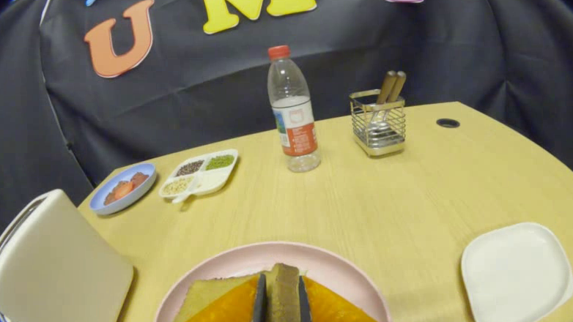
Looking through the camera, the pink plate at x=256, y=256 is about 23 cm away.
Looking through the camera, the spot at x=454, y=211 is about 24 cm away.
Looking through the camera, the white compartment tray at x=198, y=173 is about 45 cm away.
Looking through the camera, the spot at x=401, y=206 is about 28 cm away.
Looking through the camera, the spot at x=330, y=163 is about 42 cm away.
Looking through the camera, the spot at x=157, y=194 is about 44 cm away.
